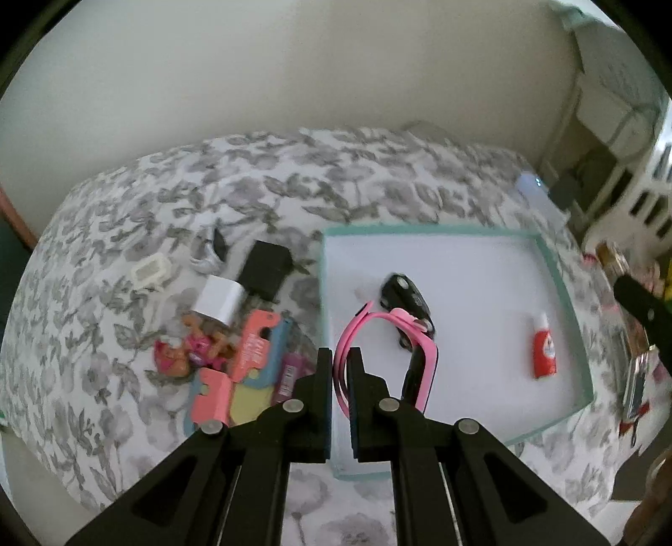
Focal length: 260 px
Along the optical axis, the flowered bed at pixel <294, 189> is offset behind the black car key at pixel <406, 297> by 122mm.
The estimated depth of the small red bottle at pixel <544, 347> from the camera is 198mm.
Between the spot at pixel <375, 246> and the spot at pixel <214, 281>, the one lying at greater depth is the spot at pixel <375, 246>.
